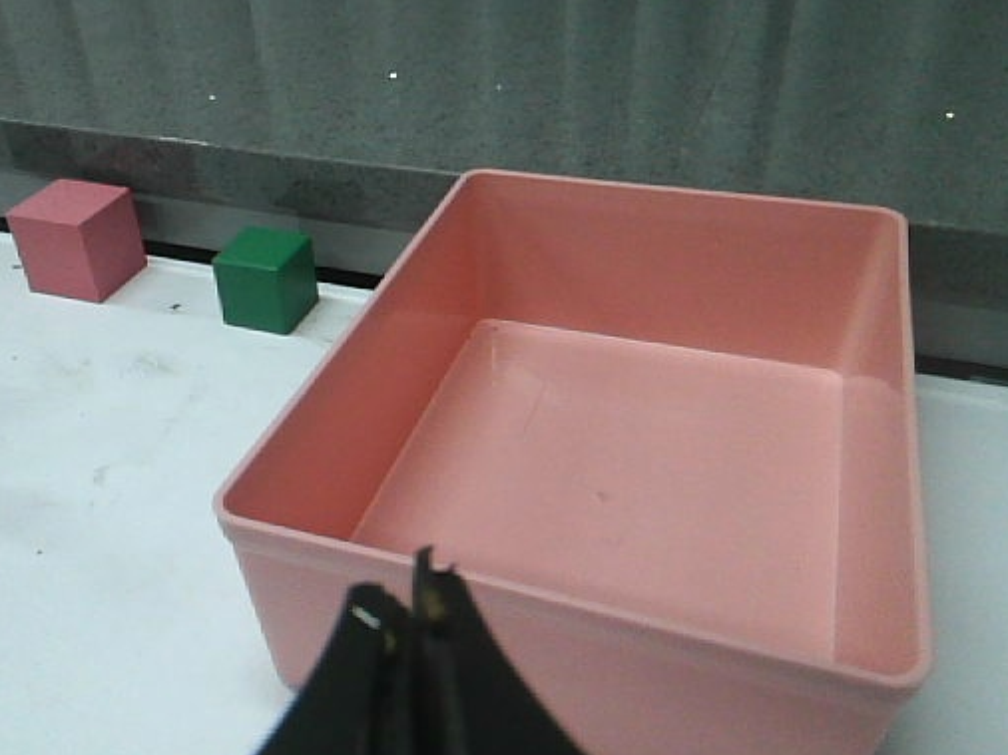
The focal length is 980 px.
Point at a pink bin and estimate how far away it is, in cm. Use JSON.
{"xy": [596, 680], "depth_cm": 33.4}
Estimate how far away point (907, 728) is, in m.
0.387
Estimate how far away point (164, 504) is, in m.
0.516
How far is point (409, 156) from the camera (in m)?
0.625
